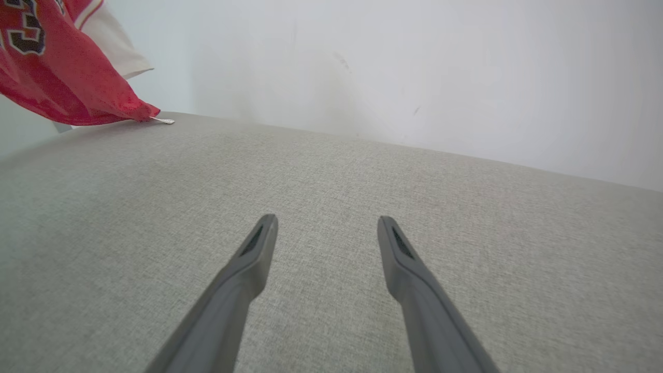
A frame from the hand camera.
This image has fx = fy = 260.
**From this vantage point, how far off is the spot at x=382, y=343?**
12.5 cm

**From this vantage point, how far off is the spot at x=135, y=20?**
64.9 cm

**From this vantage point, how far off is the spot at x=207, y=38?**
59.1 cm

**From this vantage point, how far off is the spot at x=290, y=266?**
16.1 cm

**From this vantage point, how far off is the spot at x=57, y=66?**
28.2 cm

